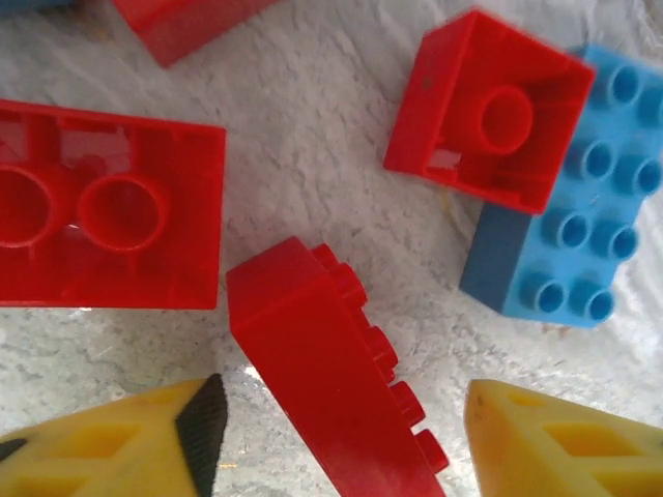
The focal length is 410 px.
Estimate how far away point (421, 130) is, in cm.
8.1
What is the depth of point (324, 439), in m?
0.077
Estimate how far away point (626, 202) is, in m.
0.099
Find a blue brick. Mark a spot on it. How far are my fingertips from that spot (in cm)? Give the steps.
Where the fingertips would meet: pixel (342, 402), depth ≈ 9.3 cm
Blue brick: pixel (540, 268), depth ≈ 9.7 cm
Ahead = object depth − fingertip depth = 9.7 − 9.3 = 0.4 cm
Right of the fingertips ≈ 4.8 cm
Down from the fingertips ≈ -3.0 cm
Total distance = √(ahead² + right² + down²) = √(0.4² + 4.8² + (-3.0)²) = 5.7 cm
